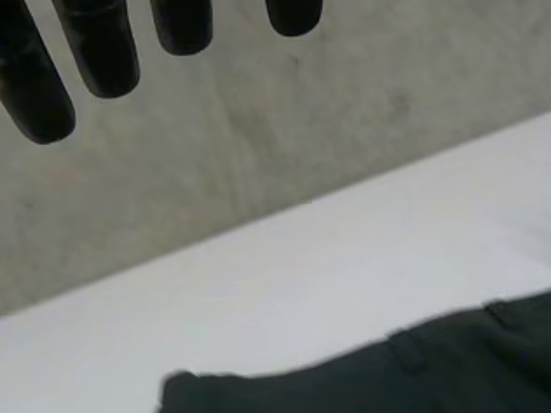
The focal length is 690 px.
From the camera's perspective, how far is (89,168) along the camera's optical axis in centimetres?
70.2

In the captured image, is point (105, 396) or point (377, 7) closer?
point (105, 396)

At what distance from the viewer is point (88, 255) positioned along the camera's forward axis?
28.42 inches

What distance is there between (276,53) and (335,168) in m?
0.145

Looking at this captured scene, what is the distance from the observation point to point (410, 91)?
0.806 m

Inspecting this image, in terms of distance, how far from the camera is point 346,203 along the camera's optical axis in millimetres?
759

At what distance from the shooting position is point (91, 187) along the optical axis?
707 mm

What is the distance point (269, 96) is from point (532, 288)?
1.164 feet

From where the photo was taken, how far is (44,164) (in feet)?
2.249

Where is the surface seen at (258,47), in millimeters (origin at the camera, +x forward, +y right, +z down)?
(731, -16, -161)

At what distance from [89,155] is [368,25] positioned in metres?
0.327

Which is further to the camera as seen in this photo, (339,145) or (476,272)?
(339,145)

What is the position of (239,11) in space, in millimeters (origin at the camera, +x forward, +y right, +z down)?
(716, -34, -193)

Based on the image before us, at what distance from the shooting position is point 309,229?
0.717 meters

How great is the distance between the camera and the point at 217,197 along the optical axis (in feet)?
2.482

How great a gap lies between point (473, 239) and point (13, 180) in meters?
0.439

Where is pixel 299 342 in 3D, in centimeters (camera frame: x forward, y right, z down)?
(52.8, 1.9, 10.6)

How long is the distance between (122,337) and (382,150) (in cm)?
38.1

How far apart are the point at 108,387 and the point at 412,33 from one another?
0.508 m

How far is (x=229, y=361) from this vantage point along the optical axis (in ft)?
1.726
